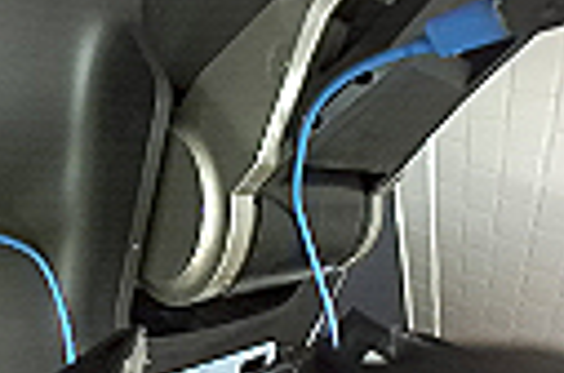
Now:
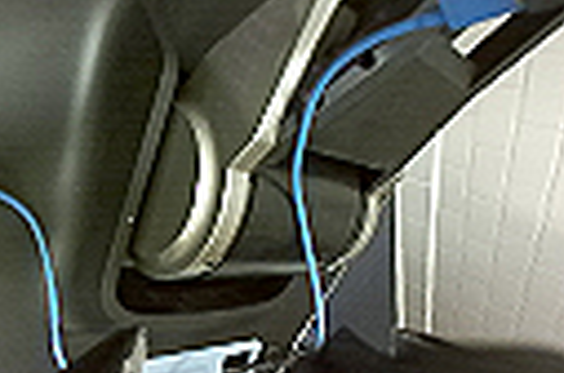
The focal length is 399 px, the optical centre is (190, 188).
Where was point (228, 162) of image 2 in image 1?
[232, 188]
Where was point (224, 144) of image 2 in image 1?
[225, 169]
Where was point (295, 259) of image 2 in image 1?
[302, 267]
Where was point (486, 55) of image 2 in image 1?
[480, 57]
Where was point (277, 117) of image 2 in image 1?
[277, 140]
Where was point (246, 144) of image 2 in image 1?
[247, 171]
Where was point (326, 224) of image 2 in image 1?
[332, 232]
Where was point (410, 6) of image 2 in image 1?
[403, 21]
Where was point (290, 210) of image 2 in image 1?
[297, 225]
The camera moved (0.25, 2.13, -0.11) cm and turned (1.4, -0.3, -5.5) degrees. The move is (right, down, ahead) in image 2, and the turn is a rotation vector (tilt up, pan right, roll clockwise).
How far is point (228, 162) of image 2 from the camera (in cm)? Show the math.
Same point in image 1: (232, 188)
Lens distortion: small
Without the rotation = (232, 188) rotated by (-1.4, 0.3, 5.5) degrees = (233, 202)
Shift in y = 202 - 162 = 40 px
Pixels from centre = 202 - 188 = 14 px
Depth = (focal length * move down - pixels from centre * move ahead) / shift = (399 * 2.13 - 14 * (-0.11)) / 40 = (849.87 - (-1.54)) / 40 = 851.41 / 40 = 21.3 cm
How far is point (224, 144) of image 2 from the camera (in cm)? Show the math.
Same point in image 1: (225, 169)
Lens distortion: small
Without the rotation = (225, 169) rotated by (-1.4, 0.3, 5.5) degrees = (228, 182)
Shift in y = 182 - 144 = 38 px
Pixels from centre = 182 - 188 = -6 px
Depth = (focal length * move down - pixels from centre * move ahead) / shift = (399 * 2.13 - (-6) * (-0.11)) / 38 = (849.87 - 0.66) / 38 = 849.21 / 38 = 22.3 cm
